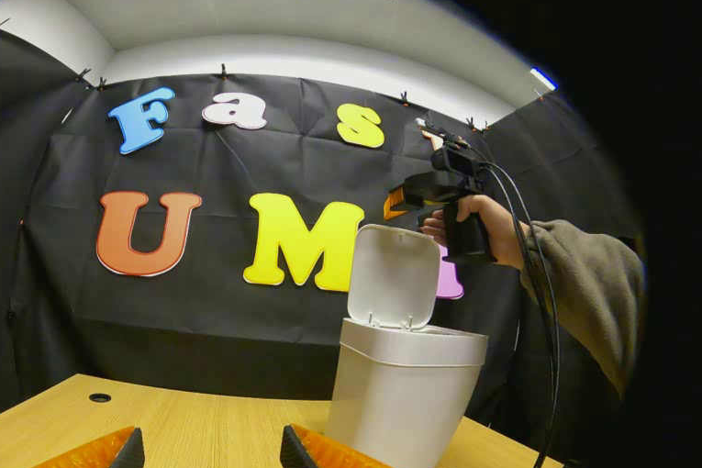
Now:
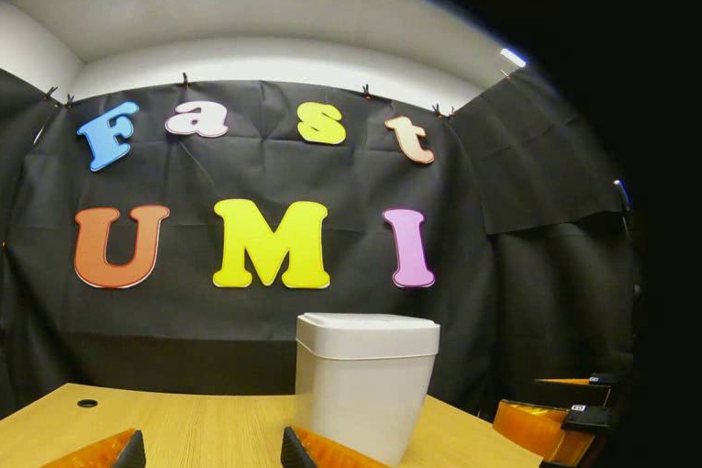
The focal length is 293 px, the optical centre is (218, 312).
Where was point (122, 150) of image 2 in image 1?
[155, 135]
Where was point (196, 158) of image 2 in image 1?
[233, 148]
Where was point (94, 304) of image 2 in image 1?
[113, 291]
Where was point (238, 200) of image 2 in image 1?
[274, 195]
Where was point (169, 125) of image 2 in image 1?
[205, 113]
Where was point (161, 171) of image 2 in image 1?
[195, 159]
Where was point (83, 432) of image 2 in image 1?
[95, 429]
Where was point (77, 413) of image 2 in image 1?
[88, 407]
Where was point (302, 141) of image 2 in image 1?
[341, 142]
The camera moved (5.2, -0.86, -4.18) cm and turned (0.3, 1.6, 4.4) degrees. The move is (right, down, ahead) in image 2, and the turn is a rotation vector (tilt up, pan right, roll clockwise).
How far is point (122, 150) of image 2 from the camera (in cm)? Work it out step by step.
In image 1: (155, 135)
Lens distortion: too large to triangulate
Estimated depth ≈ 83.7 cm
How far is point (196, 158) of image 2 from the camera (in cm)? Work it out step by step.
In image 1: (233, 148)
Lens distortion: too large to triangulate
Estimated depth ≈ 84.6 cm
